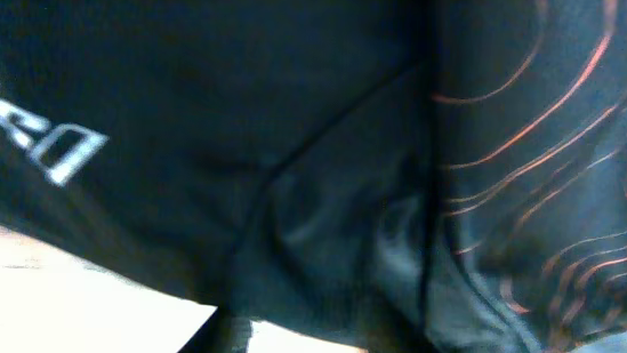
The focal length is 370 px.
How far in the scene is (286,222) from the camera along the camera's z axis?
97 mm

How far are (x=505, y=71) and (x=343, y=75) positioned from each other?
44mm

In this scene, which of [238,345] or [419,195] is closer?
[238,345]

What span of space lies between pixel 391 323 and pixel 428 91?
0.057m

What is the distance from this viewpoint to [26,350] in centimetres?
8.5

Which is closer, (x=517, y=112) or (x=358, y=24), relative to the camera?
(x=358, y=24)

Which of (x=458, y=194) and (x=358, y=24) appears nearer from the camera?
(x=358, y=24)

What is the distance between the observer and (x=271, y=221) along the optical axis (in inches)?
3.78

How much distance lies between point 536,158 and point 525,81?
0.026m

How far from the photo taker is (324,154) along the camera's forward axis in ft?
0.306

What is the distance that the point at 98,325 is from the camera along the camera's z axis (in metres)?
0.089

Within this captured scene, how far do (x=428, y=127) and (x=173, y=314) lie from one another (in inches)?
3.27

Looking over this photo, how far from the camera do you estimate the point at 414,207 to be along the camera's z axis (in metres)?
0.108

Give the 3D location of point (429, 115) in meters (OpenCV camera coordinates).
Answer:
(0.031, -0.016, 0.098)

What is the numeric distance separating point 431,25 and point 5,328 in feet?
0.390

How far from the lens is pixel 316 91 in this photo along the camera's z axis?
86 mm

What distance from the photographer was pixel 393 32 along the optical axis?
0.086m

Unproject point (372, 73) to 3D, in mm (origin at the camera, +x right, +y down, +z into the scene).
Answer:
(14, -25, 89)

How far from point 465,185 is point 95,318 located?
0.104 m

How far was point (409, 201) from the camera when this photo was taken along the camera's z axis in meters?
0.107

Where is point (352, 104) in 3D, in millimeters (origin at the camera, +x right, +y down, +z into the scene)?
(9, -18, 91)
